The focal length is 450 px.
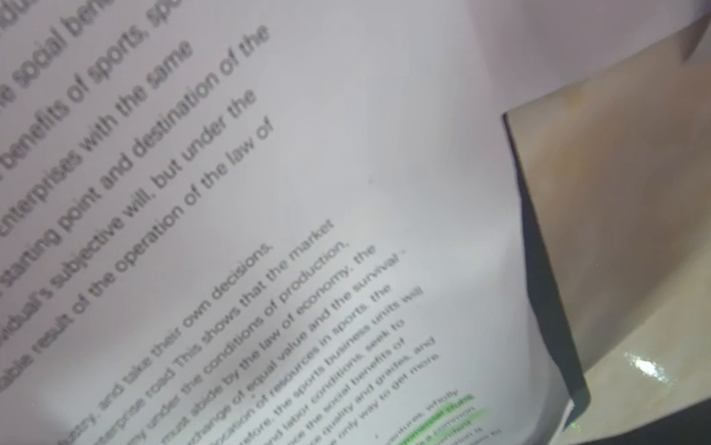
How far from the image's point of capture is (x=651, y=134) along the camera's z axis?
155 mm

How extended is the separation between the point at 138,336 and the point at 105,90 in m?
0.045

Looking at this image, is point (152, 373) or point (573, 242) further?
point (573, 242)

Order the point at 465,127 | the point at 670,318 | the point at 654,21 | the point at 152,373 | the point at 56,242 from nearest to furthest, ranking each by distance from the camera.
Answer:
1. the point at 56,242
2. the point at 152,373
3. the point at 465,127
4. the point at 654,21
5. the point at 670,318

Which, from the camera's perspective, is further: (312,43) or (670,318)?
(670,318)

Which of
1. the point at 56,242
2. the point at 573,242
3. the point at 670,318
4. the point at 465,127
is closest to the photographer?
the point at 56,242

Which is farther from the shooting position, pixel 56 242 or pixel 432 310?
pixel 432 310

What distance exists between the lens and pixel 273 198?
0.289 ft

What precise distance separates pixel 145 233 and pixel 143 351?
0.025 m

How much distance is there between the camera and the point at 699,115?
0.540 feet

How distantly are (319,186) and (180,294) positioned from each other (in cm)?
3.5

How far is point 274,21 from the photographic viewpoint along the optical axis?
0.076 meters

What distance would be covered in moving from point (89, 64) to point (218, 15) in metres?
0.022

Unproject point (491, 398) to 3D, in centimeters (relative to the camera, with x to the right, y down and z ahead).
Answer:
(4.2, 5.5, 16.2)

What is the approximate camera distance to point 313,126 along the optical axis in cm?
8.7

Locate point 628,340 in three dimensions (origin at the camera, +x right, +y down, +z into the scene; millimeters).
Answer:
(102, 44, 207)

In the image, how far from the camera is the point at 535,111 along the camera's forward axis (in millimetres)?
124

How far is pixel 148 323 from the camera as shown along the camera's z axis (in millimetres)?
83

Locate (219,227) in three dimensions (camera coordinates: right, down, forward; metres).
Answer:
(-0.026, 0.001, 0.084)

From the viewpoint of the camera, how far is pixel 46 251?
67 mm

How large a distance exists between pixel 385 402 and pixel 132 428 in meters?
0.072

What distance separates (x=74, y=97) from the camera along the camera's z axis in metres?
0.062
